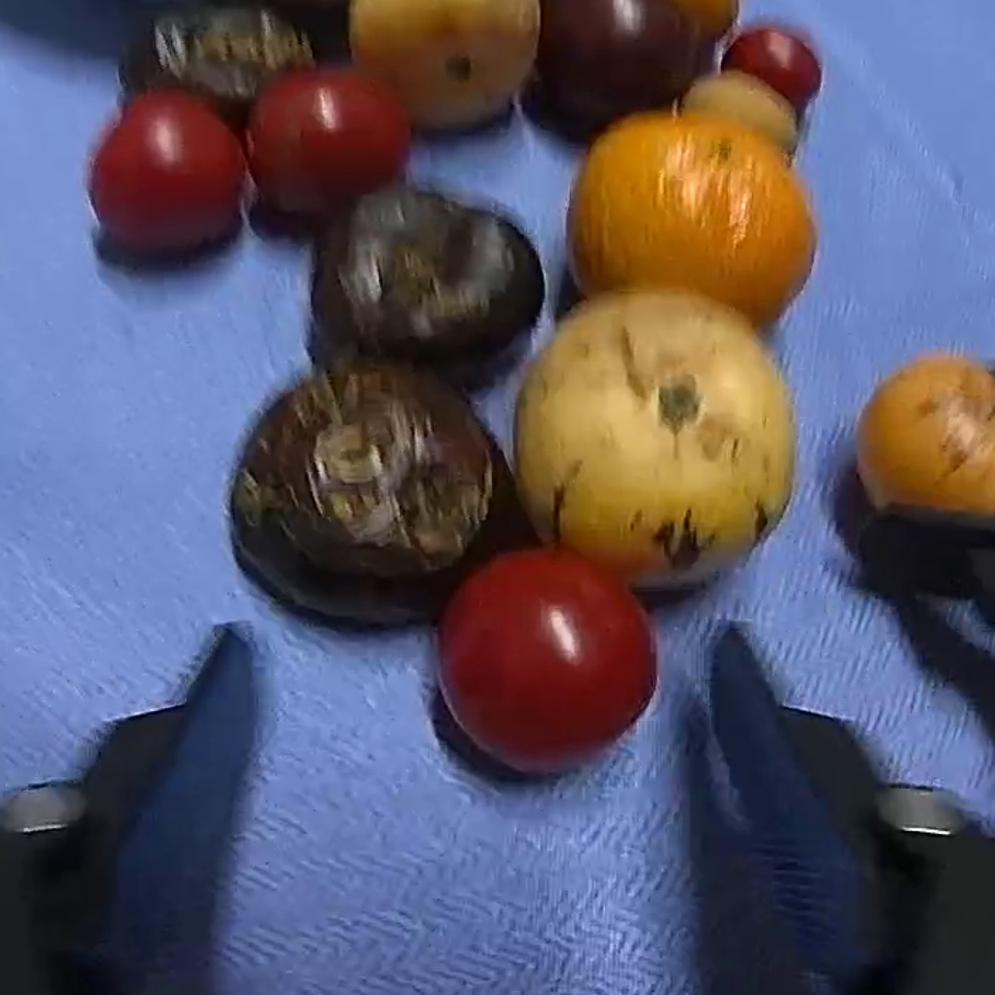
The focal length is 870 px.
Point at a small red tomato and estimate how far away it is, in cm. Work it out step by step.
Position in the image: (546, 657)
Endpoints: (463, 581), (620, 738)
Span in pixels = sqrt((620 - 463)^2 + (738 - 581)^2) = 222 px
Physical span ≈ 3.0 cm
Depth = focal length * physical span / span in pixels = 870 * 3.0 / 222 = 11.8 cm
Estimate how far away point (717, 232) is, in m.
0.140
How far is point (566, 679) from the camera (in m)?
0.107
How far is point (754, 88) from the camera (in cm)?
18.5
